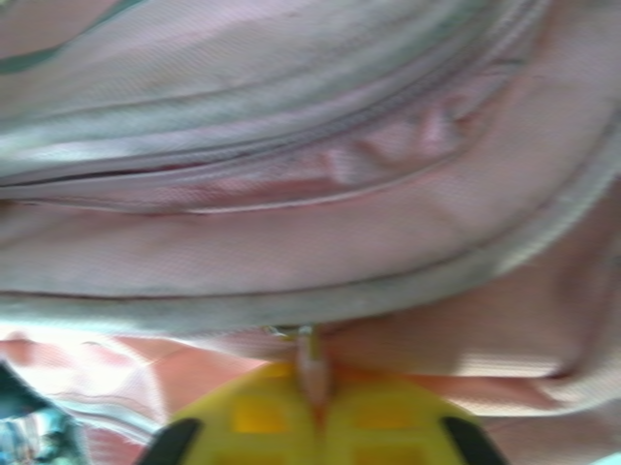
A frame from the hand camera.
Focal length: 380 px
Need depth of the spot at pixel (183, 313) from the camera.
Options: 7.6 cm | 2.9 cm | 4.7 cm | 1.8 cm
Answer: 7.6 cm
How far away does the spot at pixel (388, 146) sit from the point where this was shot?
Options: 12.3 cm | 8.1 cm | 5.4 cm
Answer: 8.1 cm
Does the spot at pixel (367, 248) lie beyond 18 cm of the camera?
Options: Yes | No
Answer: No
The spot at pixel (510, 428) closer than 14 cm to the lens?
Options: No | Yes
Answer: Yes
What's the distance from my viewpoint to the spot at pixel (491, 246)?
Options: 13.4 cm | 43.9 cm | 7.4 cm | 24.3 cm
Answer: 7.4 cm
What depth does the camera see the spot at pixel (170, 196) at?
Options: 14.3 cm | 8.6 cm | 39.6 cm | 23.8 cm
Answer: 8.6 cm
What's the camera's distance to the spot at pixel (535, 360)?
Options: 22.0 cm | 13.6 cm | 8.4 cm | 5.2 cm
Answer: 8.4 cm
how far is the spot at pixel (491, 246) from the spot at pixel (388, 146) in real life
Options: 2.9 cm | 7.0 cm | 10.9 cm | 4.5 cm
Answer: 2.9 cm
